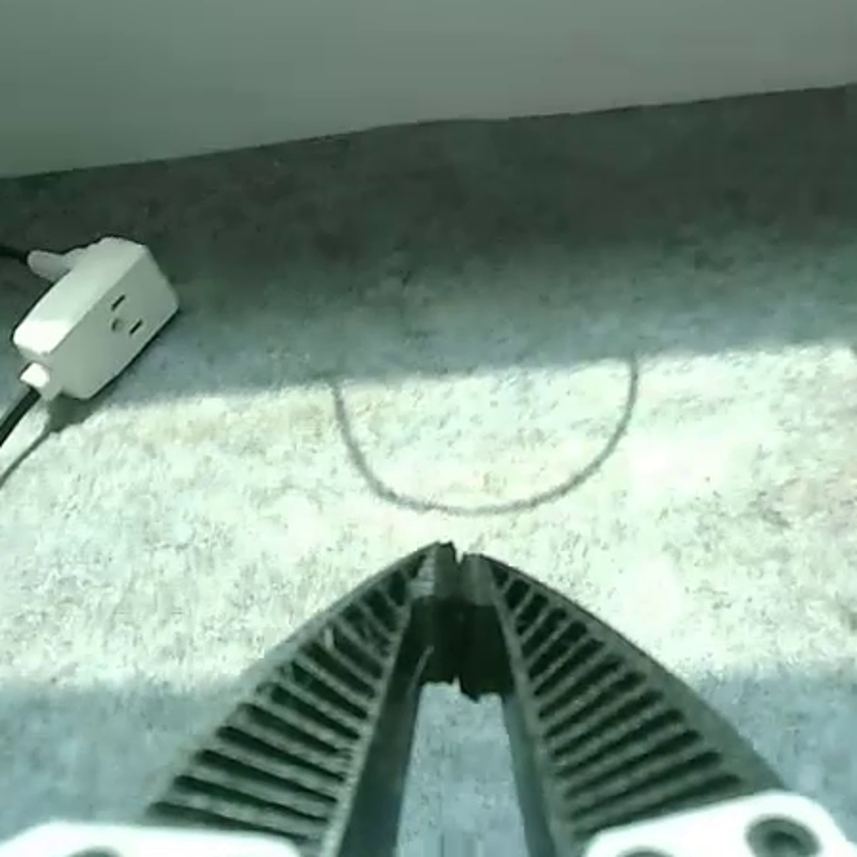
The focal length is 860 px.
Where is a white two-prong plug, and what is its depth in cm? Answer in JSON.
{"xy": [111, 301], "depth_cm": 28.6}
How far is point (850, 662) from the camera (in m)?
0.21
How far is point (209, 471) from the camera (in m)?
0.27
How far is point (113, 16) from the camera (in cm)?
32.8
